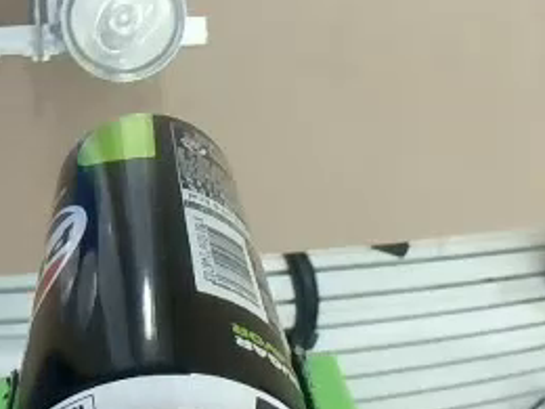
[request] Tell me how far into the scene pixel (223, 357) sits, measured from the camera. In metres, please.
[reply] 0.118 metres.
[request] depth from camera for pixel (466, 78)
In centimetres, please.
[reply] 53.4 centimetres.
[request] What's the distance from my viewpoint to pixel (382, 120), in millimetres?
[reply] 525 millimetres.
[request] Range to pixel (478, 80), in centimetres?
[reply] 53.7 centimetres.
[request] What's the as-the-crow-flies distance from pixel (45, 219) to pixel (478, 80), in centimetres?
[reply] 32.1 centimetres.
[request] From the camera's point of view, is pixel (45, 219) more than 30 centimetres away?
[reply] Yes.
